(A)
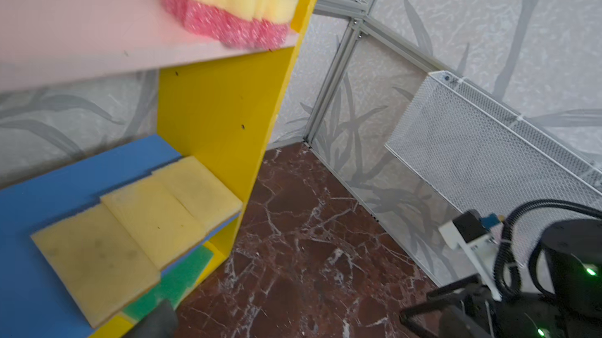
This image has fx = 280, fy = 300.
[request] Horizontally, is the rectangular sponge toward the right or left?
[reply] Left.
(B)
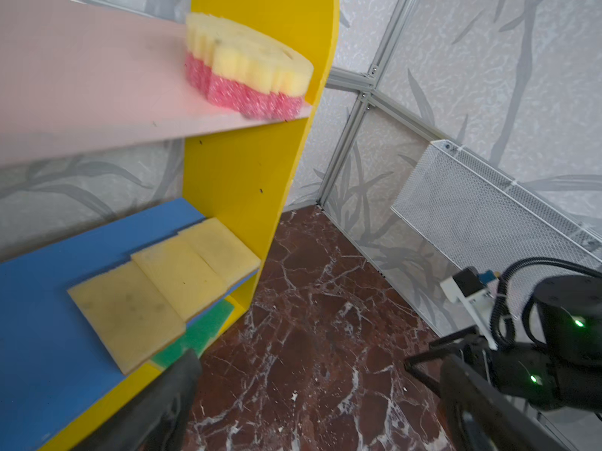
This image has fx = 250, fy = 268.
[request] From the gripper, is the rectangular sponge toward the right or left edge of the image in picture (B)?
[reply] Left.
